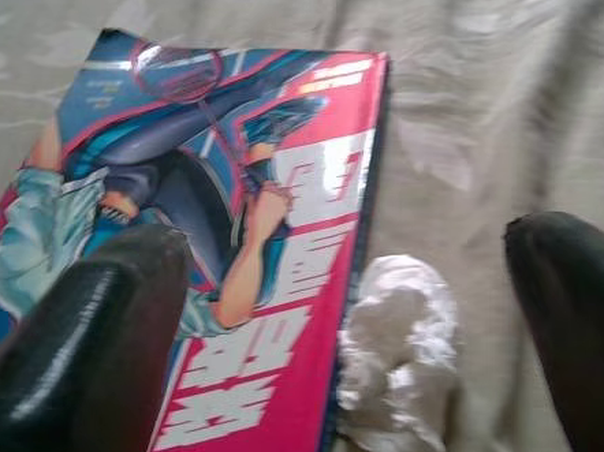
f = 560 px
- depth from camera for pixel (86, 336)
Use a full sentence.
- The estimated depth of pixel (86, 336) from the camera is 6.4 centimetres.
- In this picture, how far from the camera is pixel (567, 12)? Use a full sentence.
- Judging by eye, pixel (567, 12) is 25.9 centimetres from the camera.
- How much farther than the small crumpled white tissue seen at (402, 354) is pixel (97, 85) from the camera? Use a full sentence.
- The offset in depth of pixel (97, 85) relative to the small crumpled white tissue seen at (402, 354) is 9.3 centimetres.
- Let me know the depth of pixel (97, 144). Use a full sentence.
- Along the camera's viewing axis, pixel (97, 144) is 22.8 centimetres out.
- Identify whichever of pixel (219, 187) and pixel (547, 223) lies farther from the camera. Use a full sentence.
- Out of pixel (219, 187) and pixel (547, 223), the one further from the camera is pixel (219, 187).
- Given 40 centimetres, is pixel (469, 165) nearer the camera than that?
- Yep.
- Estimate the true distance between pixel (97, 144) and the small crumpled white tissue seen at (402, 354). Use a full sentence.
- The estimated distance from the small crumpled white tissue seen at (402, 354) to pixel (97, 144) is 15.2 centimetres.
